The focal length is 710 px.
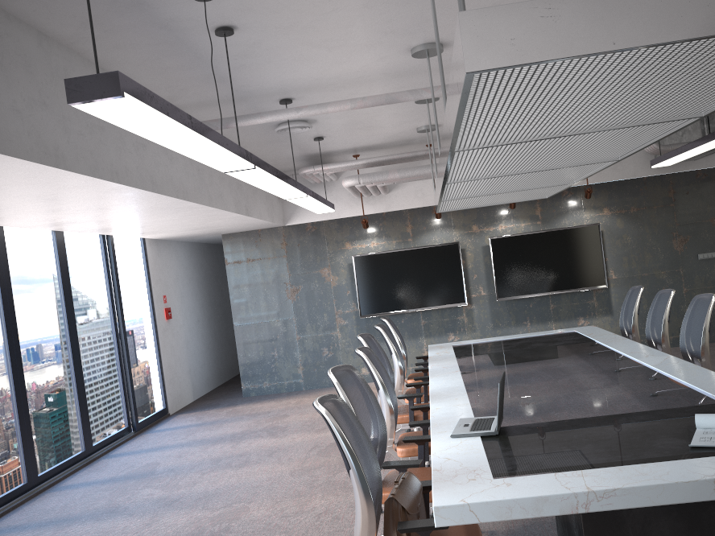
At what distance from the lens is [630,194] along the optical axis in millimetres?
10443

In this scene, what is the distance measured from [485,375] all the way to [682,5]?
12.9 feet

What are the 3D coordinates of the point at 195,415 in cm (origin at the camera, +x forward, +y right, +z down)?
(997, -227, 207)

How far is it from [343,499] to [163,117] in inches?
137

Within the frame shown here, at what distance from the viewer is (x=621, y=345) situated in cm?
634

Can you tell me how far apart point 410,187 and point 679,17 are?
8.58 meters

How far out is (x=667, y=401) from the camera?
407 cm

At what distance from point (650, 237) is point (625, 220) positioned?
1.47 feet

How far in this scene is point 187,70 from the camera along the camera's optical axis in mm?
5326

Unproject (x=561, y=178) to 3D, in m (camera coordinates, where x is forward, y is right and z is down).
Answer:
(6.48, 1.85, -0.81)

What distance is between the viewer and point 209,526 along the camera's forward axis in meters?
5.21

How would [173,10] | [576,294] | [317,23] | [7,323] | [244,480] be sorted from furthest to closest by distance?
1. [576,294]
2. [7,323]
3. [244,480]
4. [317,23]
5. [173,10]

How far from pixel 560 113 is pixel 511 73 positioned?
3.11ft

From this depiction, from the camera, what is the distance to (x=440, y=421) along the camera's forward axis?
14.1ft

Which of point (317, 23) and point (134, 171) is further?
point (134, 171)

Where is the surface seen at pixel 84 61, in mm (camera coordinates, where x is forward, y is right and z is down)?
(4765, -1802, -1360)

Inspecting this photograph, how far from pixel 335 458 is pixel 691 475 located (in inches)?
169

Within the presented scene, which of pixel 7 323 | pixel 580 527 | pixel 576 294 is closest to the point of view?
pixel 580 527

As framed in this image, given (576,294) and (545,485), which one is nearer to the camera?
(545,485)

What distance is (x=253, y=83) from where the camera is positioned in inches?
232

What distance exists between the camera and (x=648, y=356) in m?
5.62

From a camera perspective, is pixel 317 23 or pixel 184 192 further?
pixel 184 192

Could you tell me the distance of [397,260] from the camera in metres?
10.7
